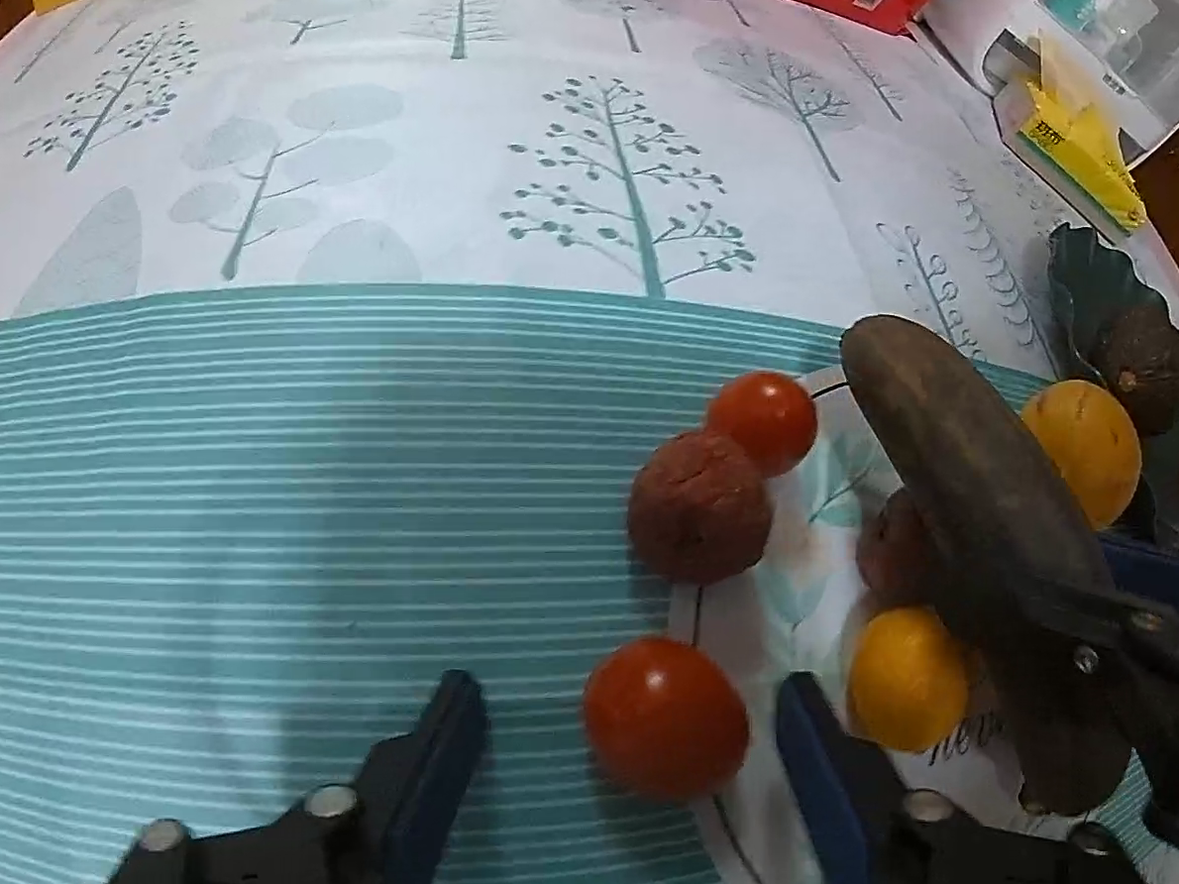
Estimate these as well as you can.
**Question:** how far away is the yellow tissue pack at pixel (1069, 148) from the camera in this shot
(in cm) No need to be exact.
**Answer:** 29 cm

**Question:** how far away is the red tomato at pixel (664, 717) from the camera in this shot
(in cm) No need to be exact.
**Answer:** 10 cm

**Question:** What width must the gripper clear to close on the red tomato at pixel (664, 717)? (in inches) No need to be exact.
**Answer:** 1 in

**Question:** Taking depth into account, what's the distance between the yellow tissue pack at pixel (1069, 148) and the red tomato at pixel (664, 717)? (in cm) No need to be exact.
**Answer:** 49 cm

